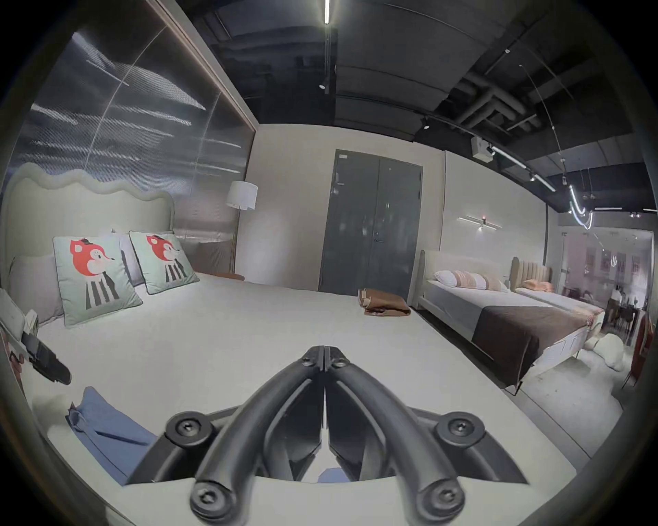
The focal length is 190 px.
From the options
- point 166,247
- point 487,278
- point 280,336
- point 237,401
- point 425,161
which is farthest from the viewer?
point 425,161

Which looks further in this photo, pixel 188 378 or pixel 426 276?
pixel 426 276

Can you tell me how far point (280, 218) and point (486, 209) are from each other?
371.2cm

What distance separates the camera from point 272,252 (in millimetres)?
2892

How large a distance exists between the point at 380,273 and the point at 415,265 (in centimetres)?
60.3

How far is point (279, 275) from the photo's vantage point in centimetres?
293.4

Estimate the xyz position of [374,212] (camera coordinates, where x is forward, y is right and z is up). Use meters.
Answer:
(2.858, 0.692, 0.787)

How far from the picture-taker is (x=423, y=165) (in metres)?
2.750

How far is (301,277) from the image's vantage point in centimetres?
295.0

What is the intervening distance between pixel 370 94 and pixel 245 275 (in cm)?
314.9

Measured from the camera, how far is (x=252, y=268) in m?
2.909

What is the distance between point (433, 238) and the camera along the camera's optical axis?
9.503ft

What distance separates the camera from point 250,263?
114.09 inches

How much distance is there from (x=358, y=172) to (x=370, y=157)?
0.327 m

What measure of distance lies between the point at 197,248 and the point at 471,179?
439.7 cm

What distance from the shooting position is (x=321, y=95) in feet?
8.469

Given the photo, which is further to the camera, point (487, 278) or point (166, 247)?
point (487, 278)

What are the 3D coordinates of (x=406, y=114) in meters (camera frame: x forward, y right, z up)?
(2.031, 1.064, 2.067)

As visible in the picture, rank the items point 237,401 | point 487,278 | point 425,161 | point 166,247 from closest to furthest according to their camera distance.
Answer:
1. point 237,401
2. point 166,247
3. point 487,278
4. point 425,161

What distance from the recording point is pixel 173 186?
4.330 feet

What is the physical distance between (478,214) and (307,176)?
3081mm

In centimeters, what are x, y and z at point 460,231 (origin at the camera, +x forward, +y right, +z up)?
(286.0, 228.4, 56.8)

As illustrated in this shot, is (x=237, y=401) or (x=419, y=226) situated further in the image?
(x=419, y=226)
